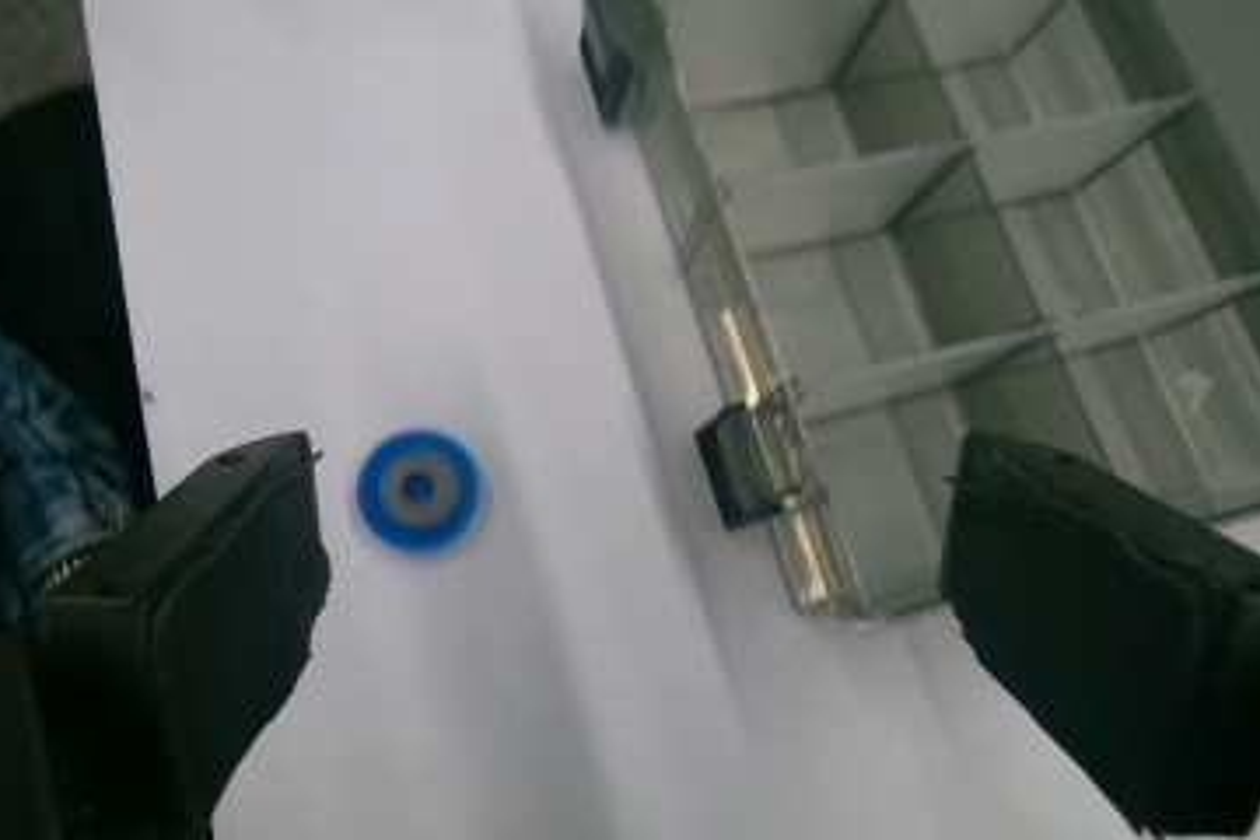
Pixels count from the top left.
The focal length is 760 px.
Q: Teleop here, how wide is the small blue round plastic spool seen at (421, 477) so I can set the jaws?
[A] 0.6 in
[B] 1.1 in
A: [B]
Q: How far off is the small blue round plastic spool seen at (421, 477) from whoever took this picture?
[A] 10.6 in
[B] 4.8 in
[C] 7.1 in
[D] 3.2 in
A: [C]
